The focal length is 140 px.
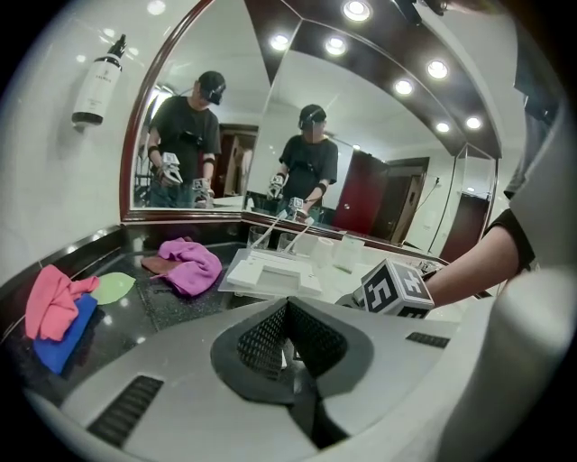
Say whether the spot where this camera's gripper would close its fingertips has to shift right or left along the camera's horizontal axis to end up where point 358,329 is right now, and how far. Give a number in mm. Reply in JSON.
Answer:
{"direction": "right", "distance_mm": 26}

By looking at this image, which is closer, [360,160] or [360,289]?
[360,289]

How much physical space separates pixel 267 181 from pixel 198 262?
1.689 m

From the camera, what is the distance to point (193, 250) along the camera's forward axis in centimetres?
34.4

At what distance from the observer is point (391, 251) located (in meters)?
0.626

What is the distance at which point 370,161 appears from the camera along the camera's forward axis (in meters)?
1.780

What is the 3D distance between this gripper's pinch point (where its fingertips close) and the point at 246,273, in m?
0.208

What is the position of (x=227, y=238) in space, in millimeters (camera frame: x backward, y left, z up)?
(-495, 220, -40)

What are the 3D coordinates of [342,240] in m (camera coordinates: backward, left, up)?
(-0.548, -0.239, -0.052)

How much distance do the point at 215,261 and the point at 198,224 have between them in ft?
0.463

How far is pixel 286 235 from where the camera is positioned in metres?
0.509

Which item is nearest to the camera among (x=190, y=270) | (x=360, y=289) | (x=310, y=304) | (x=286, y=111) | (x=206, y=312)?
(x=310, y=304)

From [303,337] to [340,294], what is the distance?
0.370 meters

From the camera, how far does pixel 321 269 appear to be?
0.504m

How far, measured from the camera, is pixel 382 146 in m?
1.585

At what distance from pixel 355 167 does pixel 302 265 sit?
1.990 metres

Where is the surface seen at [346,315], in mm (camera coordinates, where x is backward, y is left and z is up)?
(-65, -35, -49)

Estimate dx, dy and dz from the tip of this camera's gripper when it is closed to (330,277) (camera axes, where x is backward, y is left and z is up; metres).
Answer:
(-0.355, -0.156, -0.126)

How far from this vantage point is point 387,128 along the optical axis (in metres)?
1.208

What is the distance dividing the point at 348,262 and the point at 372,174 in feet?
6.494

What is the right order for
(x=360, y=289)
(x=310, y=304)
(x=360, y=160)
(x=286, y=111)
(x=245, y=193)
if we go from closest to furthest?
(x=310, y=304), (x=360, y=289), (x=245, y=193), (x=286, y=111), (x=360, y=160)

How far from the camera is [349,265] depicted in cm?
51.9

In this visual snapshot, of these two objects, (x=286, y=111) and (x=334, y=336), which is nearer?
(x=334, y=336)

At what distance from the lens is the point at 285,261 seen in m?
0.393

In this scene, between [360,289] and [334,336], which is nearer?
[334,336]

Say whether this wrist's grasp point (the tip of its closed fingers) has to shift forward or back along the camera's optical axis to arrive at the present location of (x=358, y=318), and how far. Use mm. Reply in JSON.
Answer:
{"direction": "back", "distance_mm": 51}

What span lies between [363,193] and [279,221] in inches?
76.23
